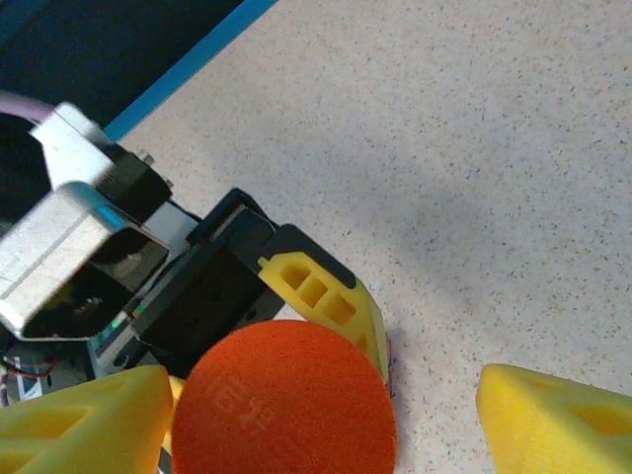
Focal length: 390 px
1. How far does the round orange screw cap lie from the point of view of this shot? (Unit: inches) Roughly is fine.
3 in.
